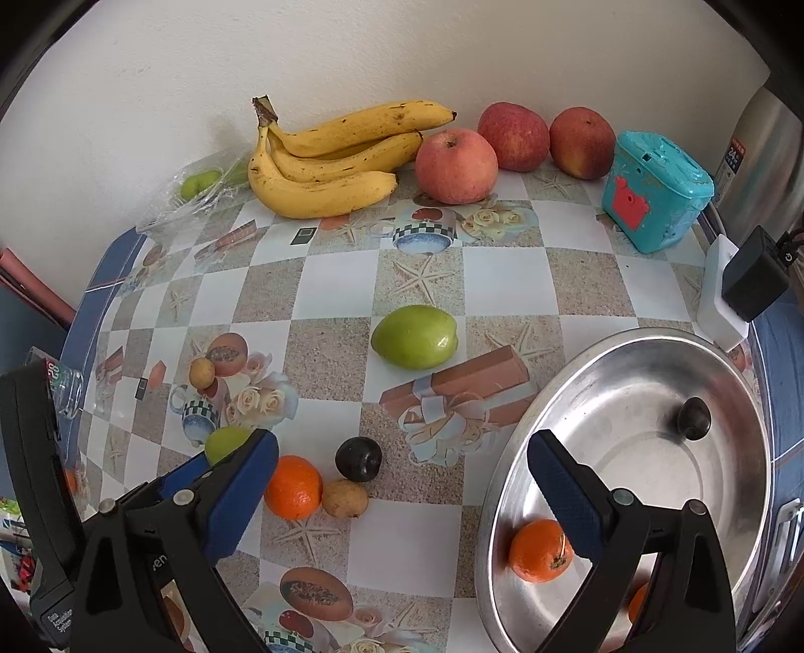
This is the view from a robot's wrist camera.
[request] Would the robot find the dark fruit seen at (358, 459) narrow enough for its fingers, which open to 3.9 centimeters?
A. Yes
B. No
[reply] A.
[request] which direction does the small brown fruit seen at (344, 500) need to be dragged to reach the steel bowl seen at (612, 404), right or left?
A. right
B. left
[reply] A.
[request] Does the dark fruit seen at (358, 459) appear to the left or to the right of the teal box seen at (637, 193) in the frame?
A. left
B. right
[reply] A.
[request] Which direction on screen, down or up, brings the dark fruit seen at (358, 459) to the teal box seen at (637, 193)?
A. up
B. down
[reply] A.
